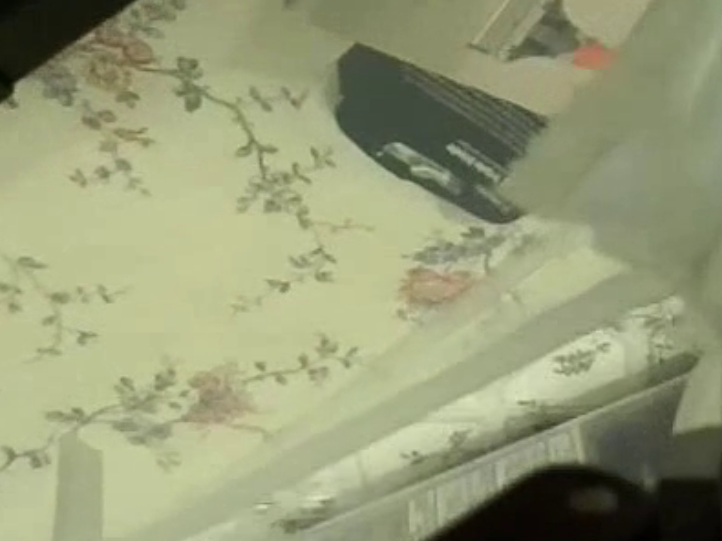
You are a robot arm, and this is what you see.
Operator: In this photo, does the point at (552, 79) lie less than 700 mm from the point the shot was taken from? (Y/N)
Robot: Y
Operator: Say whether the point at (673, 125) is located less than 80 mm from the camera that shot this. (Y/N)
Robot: N
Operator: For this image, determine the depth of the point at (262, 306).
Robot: The camera sees the point at (262, 306) at a depth of 581 mm.
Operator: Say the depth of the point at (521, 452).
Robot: From where the picture was taken, the point at (521, 452) is about 661 mm away.
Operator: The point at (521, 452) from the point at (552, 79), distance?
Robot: Taking depth into account, the point at (521, 452) and the point at (552, 79) are 276 mm apart.
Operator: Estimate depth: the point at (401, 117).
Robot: The camera is separated from the point at (401, 117) by 496 mm.
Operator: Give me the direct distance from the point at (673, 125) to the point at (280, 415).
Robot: From the point at (673, 125) to the point at (280, 415) it is 509 mm.
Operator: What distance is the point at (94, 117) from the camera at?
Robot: From where the picture was taken, the point at (94, 117) is about 503 mm away.
